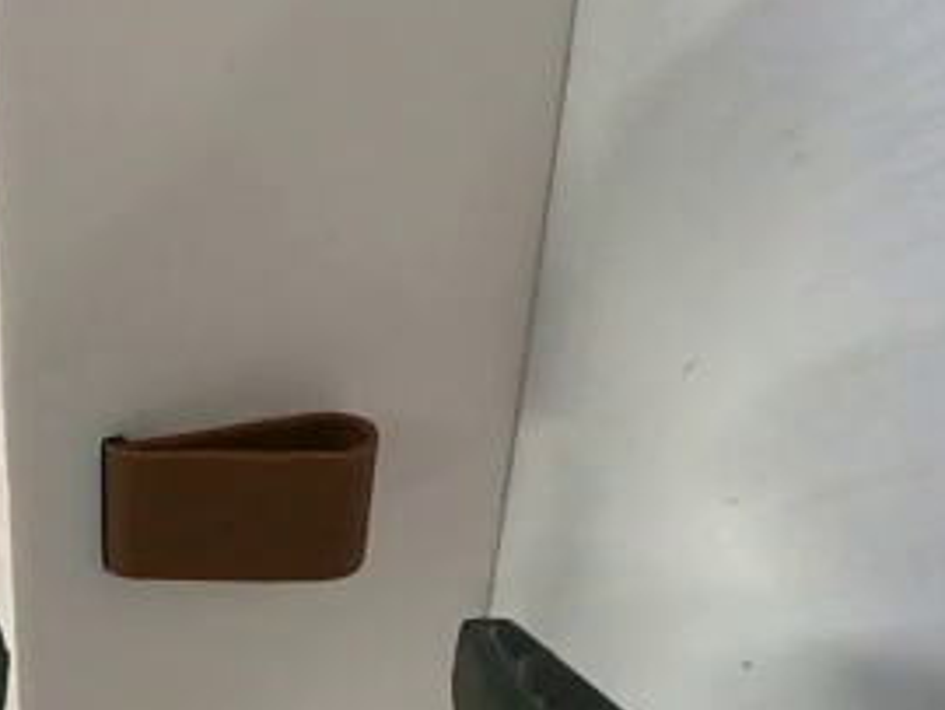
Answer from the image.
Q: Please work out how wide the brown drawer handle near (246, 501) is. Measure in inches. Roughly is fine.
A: Around 1 inch across.
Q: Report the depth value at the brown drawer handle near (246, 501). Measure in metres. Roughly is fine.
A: Roughly 0.19 metres from the viewpoint.
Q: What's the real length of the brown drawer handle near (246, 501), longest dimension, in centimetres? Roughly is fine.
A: Roughly 4 centimetres at its longest.
